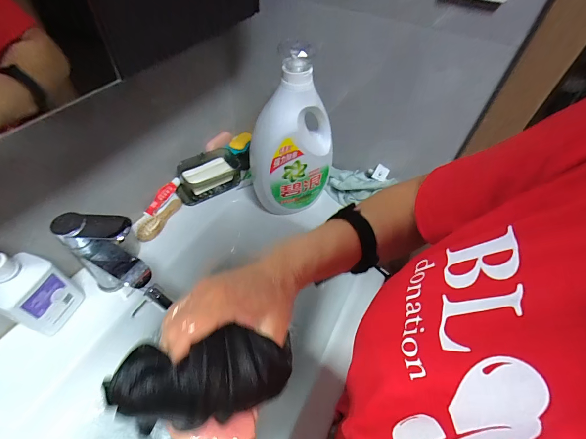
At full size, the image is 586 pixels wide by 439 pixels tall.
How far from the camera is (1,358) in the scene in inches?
17.81

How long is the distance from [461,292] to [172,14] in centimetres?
73.4

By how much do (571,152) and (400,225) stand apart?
0.168 meters

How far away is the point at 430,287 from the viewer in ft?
0.723

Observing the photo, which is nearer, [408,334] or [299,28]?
[408,334]

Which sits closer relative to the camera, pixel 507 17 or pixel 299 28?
pixel 507 17

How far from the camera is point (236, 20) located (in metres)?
0.620

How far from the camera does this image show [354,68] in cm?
62.2

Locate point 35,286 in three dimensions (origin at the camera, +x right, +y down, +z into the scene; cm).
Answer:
(-36.8, 9.7, 42.7)

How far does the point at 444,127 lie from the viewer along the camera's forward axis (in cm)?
61.3

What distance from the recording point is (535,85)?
467 mm

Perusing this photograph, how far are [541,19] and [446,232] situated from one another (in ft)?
1.238

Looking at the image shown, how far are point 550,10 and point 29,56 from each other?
80.6 cm

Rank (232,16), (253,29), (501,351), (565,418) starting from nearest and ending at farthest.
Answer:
(565,418), (501,351), (232,16), (253,29)

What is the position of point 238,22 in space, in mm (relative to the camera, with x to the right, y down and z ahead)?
(-112, -403, 614)

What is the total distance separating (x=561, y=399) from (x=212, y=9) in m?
0.728

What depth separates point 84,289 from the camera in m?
0.521

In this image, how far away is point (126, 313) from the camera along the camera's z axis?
543mm

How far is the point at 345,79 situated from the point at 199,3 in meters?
0.330

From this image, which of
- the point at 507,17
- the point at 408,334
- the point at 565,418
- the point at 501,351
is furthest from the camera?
the point at 507,17

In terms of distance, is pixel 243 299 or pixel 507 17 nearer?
pixel 243 299

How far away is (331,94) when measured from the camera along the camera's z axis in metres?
0.690

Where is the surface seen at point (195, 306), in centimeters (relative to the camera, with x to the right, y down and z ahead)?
(-7.3, 6.4, 22.1)
